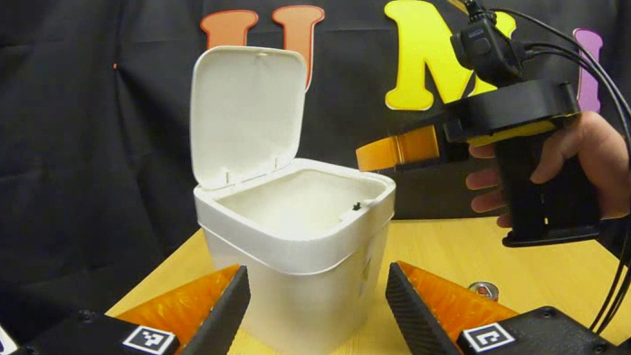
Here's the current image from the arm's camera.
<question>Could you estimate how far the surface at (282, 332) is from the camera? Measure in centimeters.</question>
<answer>About 29.3 cm</answer>
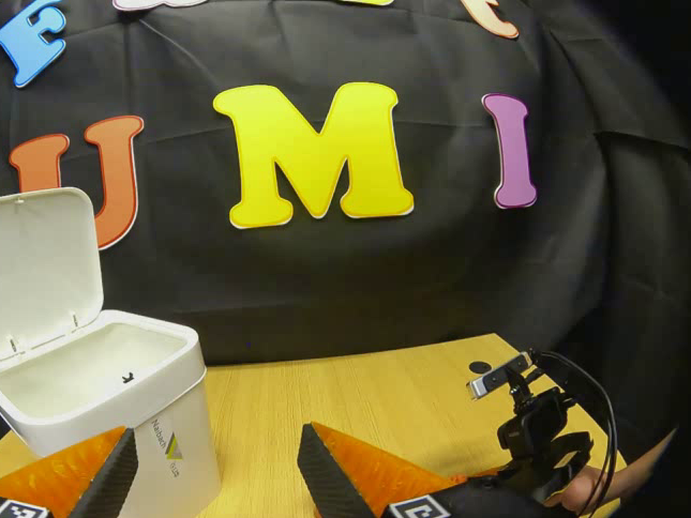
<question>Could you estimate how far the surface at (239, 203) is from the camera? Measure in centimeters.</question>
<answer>About 57.6 cm</answer>
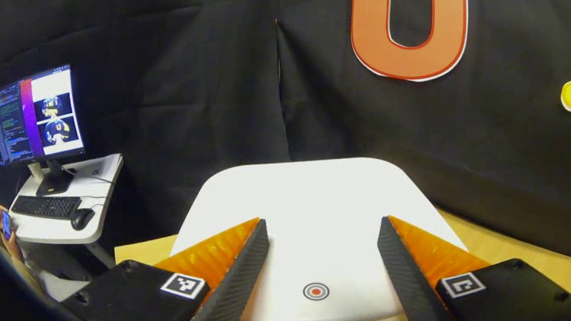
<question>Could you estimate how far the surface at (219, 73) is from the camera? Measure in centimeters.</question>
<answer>About 66.5 cm</answer>
